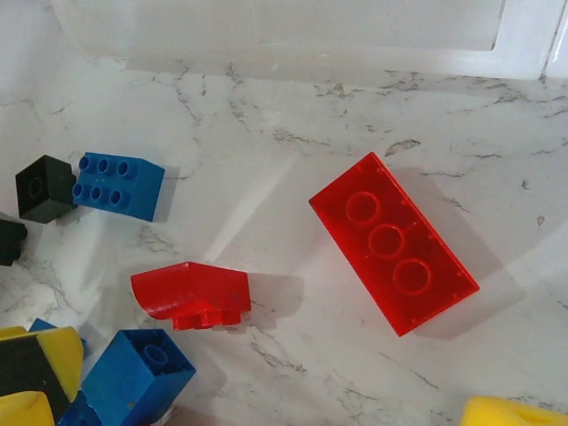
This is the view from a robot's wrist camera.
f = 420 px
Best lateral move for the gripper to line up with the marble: right.
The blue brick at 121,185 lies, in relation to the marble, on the left side of it in the image.
